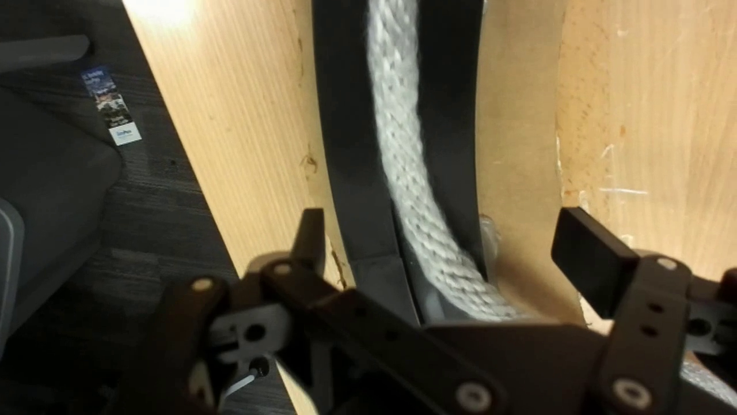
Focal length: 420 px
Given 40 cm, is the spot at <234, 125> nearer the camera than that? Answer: yes
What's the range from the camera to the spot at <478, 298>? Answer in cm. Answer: 18.4 cm.
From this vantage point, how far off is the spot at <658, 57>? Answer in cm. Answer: I'd estimate 21.7 cm.
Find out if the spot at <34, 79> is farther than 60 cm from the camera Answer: yes
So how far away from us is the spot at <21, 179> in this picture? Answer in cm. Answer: Around 92.8 cm.
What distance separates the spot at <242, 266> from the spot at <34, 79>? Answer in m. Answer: I'd say 1.266 m.
